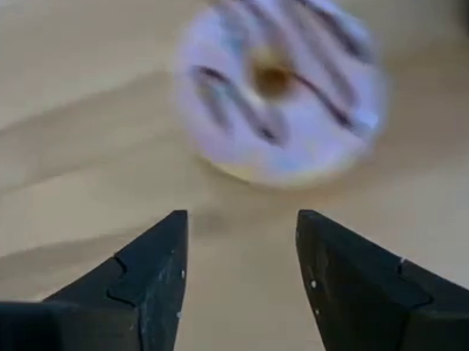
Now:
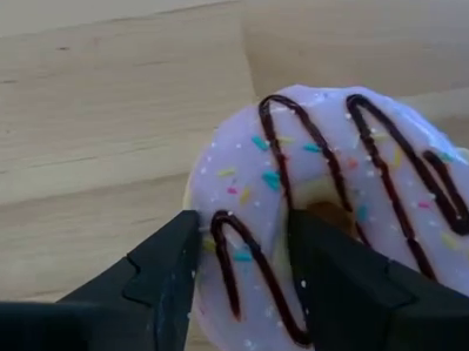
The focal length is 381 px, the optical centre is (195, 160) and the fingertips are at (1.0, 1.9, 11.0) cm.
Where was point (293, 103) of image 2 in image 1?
out of view
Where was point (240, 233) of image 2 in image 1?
[219, 79]
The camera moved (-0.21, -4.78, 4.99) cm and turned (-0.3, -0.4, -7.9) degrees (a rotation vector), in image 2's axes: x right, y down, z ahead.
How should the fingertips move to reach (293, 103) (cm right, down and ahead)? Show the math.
Match in image 1: out of view, so can't triangulate
Estimated depth ≈ 10.3 cm
Right of the camera = (x − centre x) × depth / focal length = (293 − 195) × 10.3 / 381 = 2.6 cm
Down from the camera = (y − centre y) × depth / focal length = (103 − 160) × 10.3 / 381 = -1.5 cm
Offset = (right, down, depth) − fingertips = (2.6, -1.5, 10.3) − (1.0, 1.9, 11.0) = (1.6, -3.4, -0.7) cm
Between the fingers? no
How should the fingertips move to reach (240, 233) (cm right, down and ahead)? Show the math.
Match in image 1: (219, 79)
Lens distortion: small
Without the rotation = (219, 79) rotated by (0.3, 0.4, 7.9) degrees = (233, 81)
Disparity in y = 81 − 233 = -152 px
Pixels from centre = 81 − 160 = -79 px
Depth = (focal length × move down − pixels from centre × move ahead) / disparity = (381 × (-4.78) − (-79) × 4.99) / (-152) = (-1821.18 − (-394.21)) / (-152) = -1426.97 / (-152) = 9.4 cm
Right of the camera = (x − centre x) × depth / focal length = (240 − 195) × 9.4 / 381 = 1.1 cm
Down from the camera = (y − centre y) × depth / focal length = (233 − 160) × 9.4 / 381 = 1.8 cm
Offset = (right, down, depth) − fingertips = (1.1, 1.8, 9.4) − (1.0, 1.9, 11.0) = (0.1, -0.1, -1.6) cm
Between the fingers? yes
